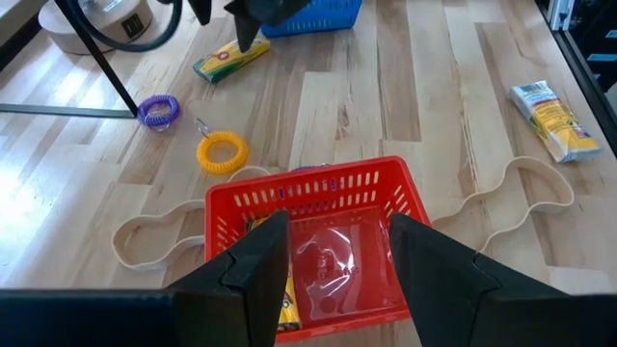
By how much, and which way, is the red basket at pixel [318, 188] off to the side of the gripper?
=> 0.004 metres left
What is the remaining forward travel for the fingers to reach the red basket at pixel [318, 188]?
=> 0.137 metres
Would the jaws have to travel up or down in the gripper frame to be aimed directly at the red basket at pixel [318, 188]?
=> down
